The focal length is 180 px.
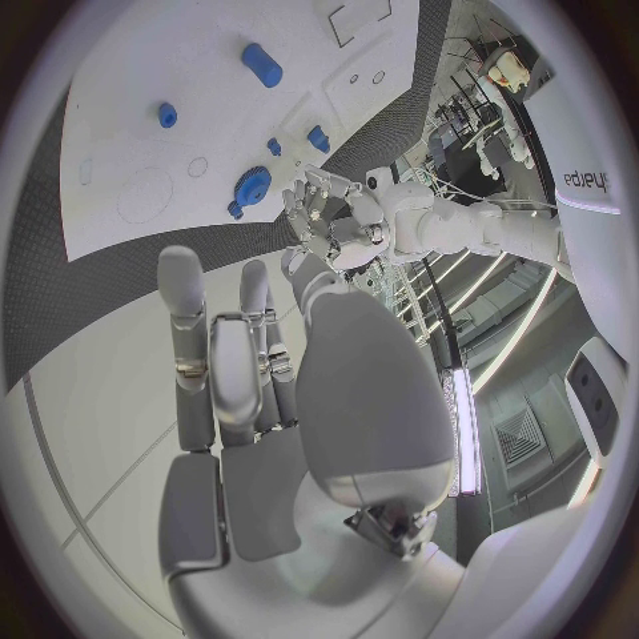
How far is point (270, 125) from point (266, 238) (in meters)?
0.33

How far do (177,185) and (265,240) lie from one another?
0.35 meters

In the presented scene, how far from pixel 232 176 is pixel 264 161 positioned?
0.165 ft

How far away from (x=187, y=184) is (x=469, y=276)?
11.358 feet

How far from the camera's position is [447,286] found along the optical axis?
252.3cm

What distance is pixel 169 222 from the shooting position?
0.18 metres

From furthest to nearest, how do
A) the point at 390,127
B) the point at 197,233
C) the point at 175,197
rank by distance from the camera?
1. the point at 390,127
2. the point at 197,233
3. the point at 175,197

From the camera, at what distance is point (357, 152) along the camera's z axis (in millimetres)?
357

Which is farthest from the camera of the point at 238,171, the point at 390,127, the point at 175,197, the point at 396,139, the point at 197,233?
the point at 396,139

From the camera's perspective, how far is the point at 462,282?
2.34 meters

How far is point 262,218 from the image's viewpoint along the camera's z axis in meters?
0.37

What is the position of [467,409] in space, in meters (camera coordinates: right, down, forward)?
(0.502, 0.235, 0.422)

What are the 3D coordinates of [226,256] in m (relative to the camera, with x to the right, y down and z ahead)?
(-0.207, -0.121, 0.392)

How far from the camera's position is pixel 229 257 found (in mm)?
410

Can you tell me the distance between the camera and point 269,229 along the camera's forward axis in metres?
0.45

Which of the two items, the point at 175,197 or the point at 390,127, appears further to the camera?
the point at 390,127

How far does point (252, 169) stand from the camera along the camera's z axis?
0.21 metres

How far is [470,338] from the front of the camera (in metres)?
2.02

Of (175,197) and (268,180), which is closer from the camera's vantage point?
(175,197)

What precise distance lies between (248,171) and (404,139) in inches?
19.42

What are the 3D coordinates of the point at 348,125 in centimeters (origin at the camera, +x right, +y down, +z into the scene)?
(6.2, -27.3, 24.2)

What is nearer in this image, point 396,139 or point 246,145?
point 246,145
